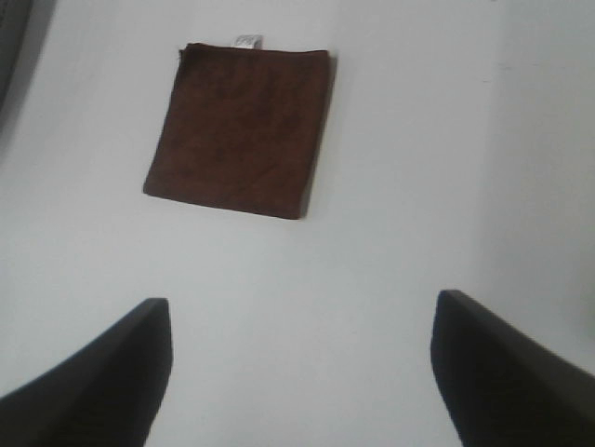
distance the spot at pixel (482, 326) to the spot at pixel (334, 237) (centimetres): 31.9
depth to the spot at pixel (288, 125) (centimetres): 44.4
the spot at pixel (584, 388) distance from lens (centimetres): 7.5
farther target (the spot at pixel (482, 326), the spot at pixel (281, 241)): spot at pixel (281, 241)
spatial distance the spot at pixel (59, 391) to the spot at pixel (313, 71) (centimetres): 40.9
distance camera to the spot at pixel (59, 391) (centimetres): 7.6
